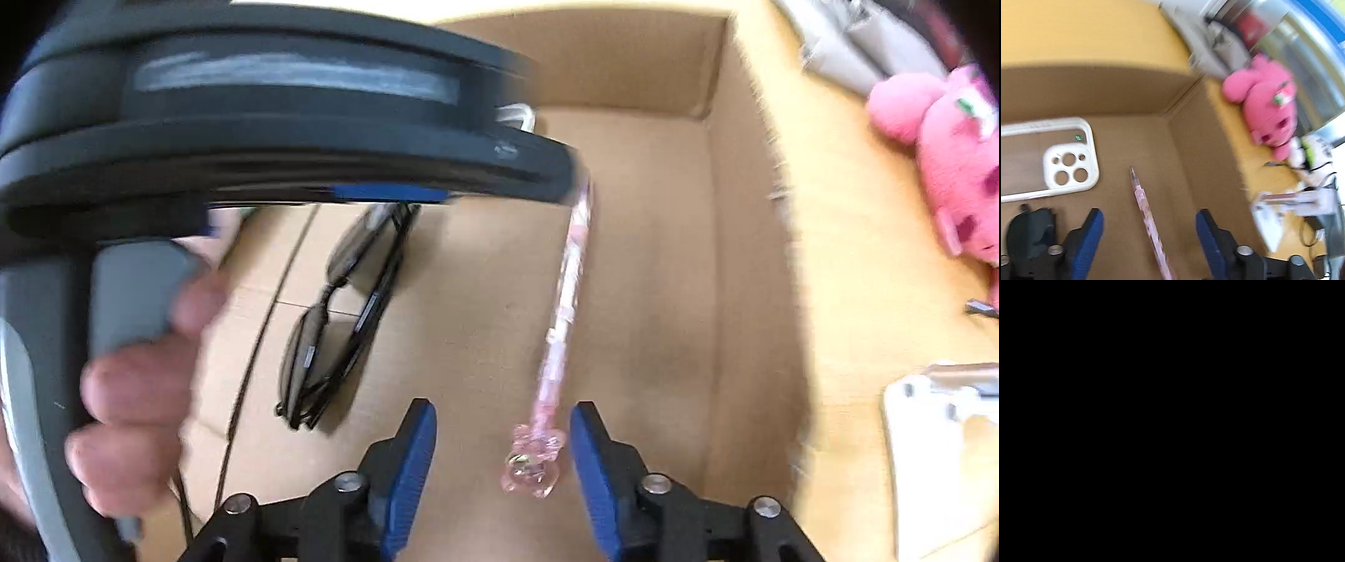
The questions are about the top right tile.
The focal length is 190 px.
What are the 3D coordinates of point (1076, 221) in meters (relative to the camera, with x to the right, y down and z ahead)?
(-0.098, 0.081, 0.164)

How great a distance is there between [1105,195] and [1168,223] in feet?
0.270

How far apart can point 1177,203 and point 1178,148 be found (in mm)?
77

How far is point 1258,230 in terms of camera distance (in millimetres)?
178

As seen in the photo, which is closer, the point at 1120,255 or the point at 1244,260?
the point at 1244,260

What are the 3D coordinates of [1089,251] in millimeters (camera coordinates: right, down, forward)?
(-42, 57, 79)

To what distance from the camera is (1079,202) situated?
174 mm

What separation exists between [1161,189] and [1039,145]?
0.506 ft

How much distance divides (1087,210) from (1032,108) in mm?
135

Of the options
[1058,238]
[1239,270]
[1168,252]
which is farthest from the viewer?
[1168,252]

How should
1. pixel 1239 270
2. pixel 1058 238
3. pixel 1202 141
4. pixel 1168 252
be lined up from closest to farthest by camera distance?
pixel 1239 270
pixel 1058 238
pixel 1168 252
pixel 1202 141

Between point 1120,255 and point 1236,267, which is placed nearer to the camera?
point 1236,267

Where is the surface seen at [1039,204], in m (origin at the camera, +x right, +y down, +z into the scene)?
(-0.133, 0.063, 0.150)

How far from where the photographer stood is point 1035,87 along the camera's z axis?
0.518 ft

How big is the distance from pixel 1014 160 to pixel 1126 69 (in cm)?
16.0

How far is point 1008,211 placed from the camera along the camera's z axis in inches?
5.04

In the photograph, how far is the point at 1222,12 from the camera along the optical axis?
2.153ft

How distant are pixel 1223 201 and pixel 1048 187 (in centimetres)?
20.4

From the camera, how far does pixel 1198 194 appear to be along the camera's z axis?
0.812 ft

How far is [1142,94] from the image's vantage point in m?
0.240

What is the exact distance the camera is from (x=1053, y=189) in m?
0.157

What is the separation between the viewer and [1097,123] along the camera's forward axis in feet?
0.730

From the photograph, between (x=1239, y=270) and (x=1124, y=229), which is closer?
(x=1239, y=270)
